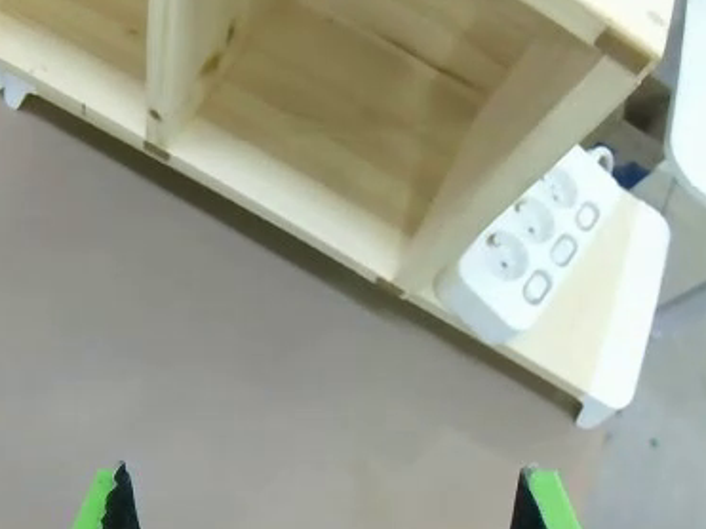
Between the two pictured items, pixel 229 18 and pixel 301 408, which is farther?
pixel 301 408

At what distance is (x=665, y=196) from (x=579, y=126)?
1878 millimetres

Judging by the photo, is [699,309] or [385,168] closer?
[385,168]

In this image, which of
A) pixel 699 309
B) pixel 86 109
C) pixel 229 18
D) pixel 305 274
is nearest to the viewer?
pixel 229 18

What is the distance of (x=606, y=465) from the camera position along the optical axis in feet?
5.254

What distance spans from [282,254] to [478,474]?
23.2cm

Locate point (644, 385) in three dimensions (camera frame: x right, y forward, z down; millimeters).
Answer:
(786, 1724, 315)

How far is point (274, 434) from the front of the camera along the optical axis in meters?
0.485

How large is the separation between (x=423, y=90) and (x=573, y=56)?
256mm

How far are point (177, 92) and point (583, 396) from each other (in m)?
0.371

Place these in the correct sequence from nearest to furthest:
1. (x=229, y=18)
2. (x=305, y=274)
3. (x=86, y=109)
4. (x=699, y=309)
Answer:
(x=229, y=18)
(x=86, y=109)
(x=305, y=274)
(x=699, y=309)

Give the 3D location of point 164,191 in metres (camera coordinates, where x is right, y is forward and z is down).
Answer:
(-0.148, 0.528, -0.059)

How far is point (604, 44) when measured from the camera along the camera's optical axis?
239mm

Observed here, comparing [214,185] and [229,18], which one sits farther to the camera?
[214,185]

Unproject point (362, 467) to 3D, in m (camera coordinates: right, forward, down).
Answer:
(0.008, 0.494, 0.149)

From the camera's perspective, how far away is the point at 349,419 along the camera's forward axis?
1.655 feet

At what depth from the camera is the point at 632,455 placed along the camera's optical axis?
163.4 centimetres

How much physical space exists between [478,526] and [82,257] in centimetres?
36.6

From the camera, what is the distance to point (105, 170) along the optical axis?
0.520 m

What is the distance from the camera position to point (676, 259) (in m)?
1.860

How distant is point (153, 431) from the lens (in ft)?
1.509

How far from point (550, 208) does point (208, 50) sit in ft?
0.905

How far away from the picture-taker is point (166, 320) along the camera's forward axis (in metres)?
0.492
